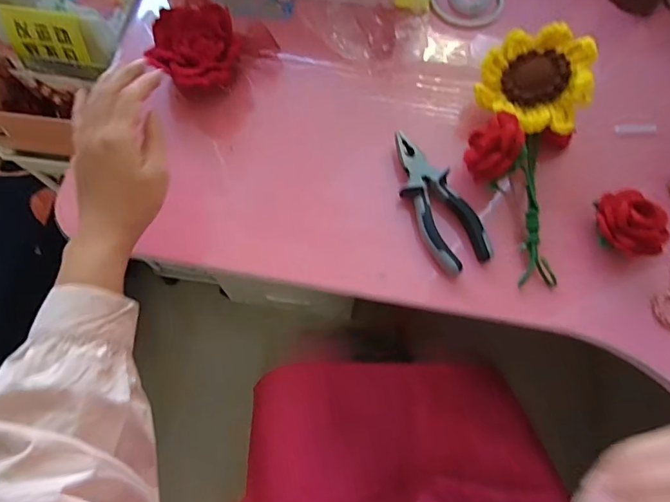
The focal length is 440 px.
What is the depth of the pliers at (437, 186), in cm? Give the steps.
Edge pixels: (395, 138), (462, 267)
Physical span across the line of sight: about 14.3 cm
Span in the image = sqrt((462 - 395)^2 + (267 - 138)^2) = 145 px
Depth = focal length * physical span / span in the image = 440 * 14.3 / 145 = 43.4 cm
